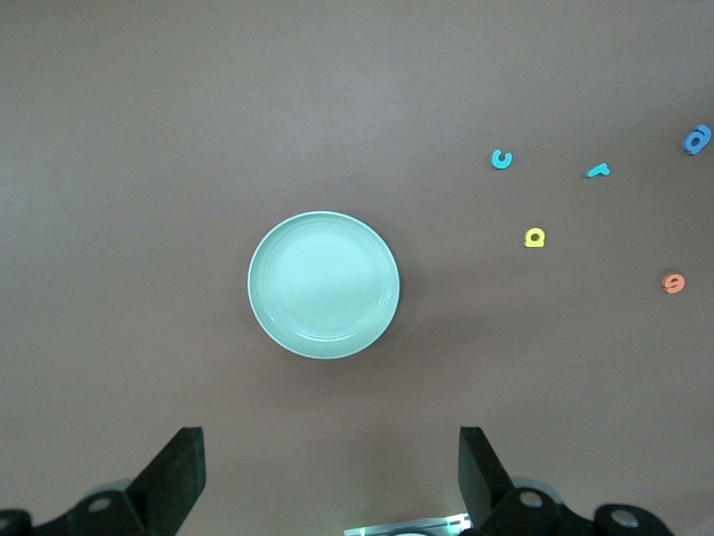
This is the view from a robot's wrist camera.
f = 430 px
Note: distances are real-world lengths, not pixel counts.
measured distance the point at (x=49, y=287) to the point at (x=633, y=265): 31.5 inches
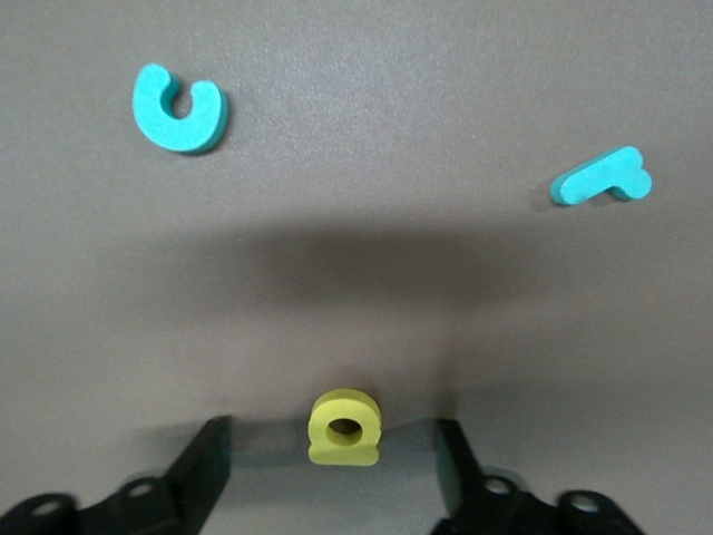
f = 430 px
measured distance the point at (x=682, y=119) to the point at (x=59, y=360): 8.4 inches
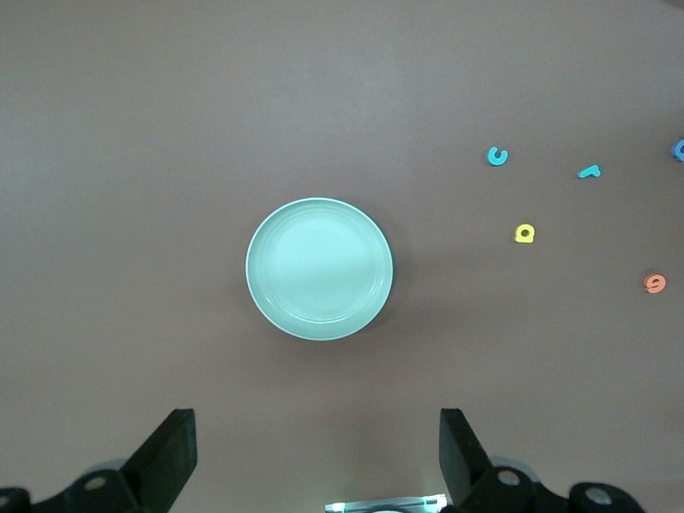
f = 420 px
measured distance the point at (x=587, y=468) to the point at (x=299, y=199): 23.7 inches
